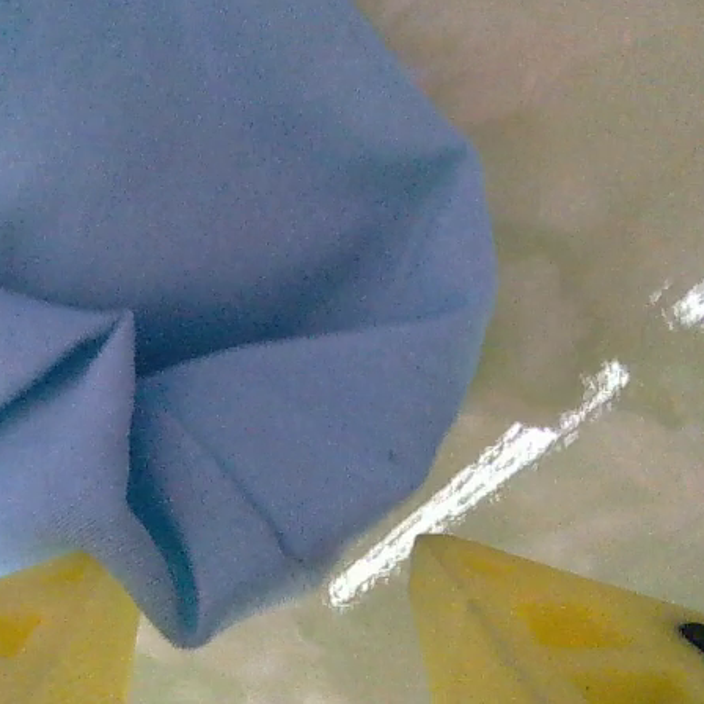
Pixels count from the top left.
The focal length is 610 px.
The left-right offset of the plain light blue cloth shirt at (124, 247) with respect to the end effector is 1.1 inches left.
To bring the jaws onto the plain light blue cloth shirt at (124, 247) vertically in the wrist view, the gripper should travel 1.5 inches up.
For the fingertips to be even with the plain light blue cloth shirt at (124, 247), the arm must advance 1.7 inches.
